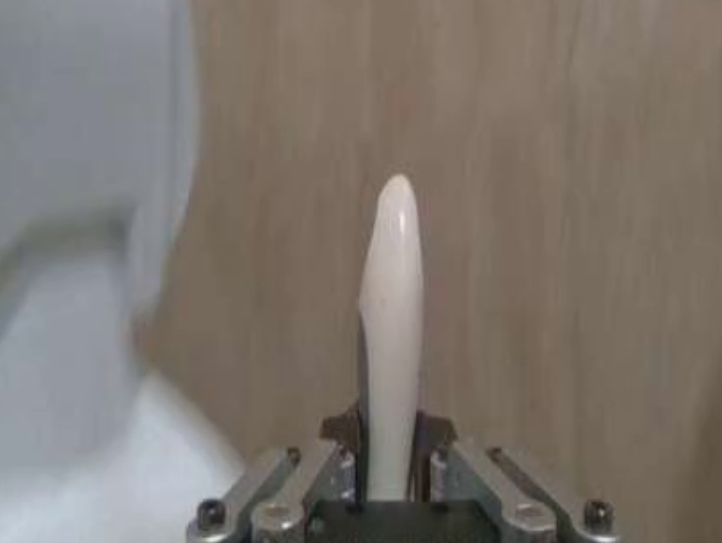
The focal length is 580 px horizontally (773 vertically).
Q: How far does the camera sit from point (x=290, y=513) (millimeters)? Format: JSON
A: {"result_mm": 128}
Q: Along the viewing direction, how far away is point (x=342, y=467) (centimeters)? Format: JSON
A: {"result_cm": 16.3}
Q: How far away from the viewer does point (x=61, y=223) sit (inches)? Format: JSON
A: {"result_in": 9.5}
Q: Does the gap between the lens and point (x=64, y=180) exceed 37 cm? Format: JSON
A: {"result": false}
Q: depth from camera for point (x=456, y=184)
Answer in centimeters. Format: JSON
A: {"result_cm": 51.9}
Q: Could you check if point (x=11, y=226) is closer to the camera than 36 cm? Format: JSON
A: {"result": true}
